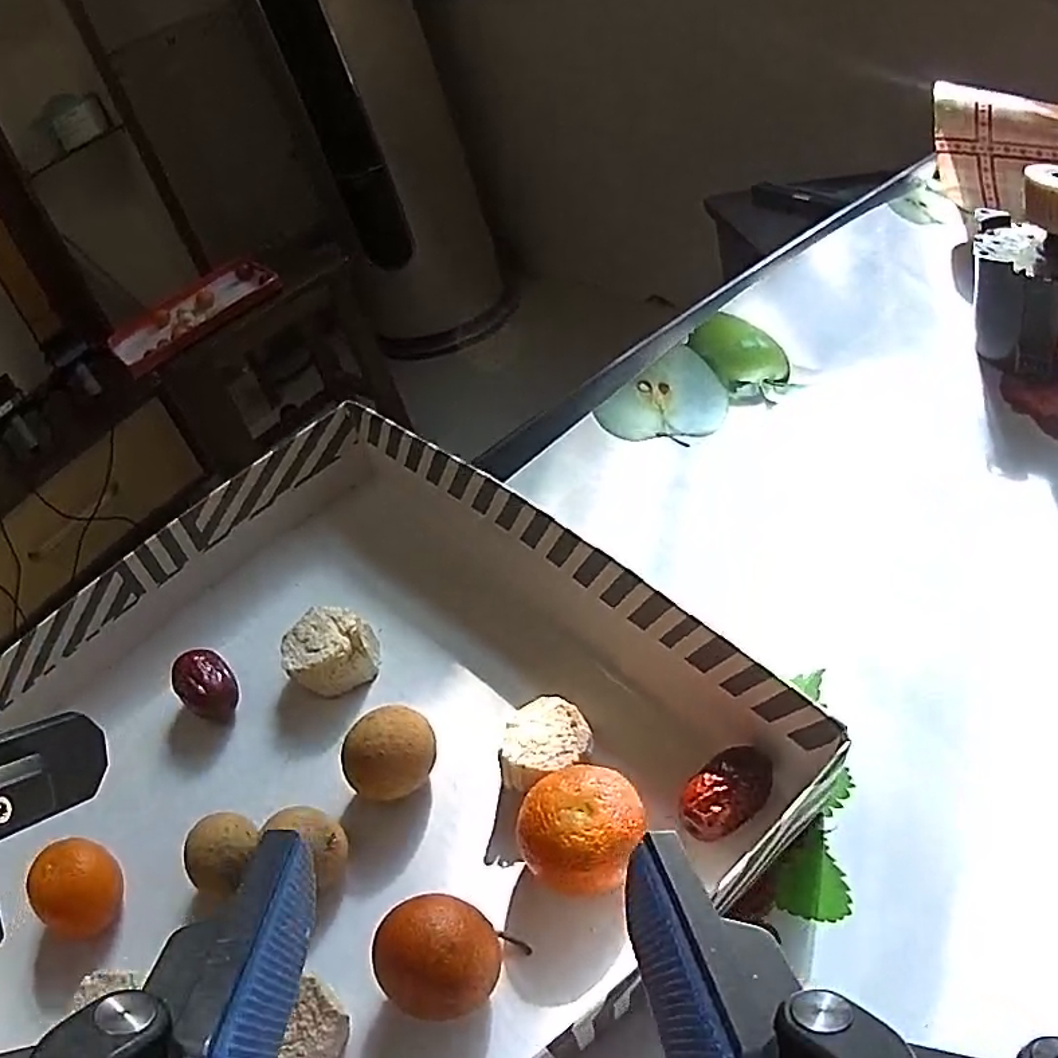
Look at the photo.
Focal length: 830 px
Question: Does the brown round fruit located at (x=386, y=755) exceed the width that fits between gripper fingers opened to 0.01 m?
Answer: Yes

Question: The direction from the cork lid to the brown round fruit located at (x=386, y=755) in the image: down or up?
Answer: Down

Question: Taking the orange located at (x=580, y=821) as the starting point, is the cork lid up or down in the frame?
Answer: Up

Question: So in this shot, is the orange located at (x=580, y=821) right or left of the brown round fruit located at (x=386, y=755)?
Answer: Right

